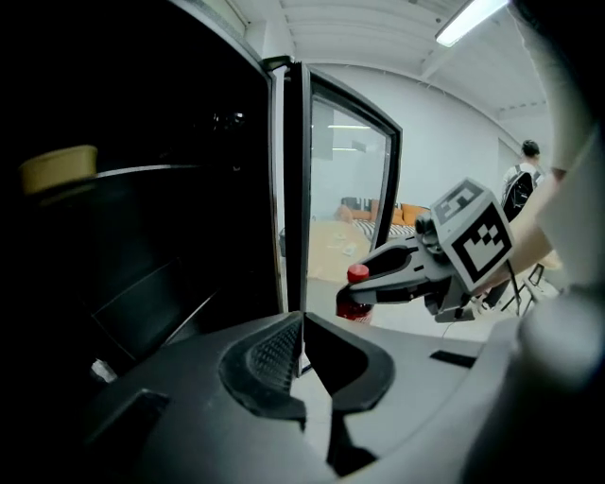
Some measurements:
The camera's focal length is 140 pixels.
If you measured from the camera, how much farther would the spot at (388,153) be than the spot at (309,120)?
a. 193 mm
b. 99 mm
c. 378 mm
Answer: a. 193 mm
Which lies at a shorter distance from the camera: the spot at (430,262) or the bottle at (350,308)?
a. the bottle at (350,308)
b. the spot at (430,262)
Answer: b. the spot at (430,262)
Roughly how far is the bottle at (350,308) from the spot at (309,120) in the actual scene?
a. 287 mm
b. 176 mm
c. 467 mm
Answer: a. 287 mm
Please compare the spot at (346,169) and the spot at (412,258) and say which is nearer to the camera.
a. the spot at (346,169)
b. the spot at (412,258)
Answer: b. the spot at (412,258)
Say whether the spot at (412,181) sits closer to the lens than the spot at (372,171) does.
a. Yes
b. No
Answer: b. No
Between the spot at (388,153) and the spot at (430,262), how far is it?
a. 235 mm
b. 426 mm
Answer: b. 426 mm
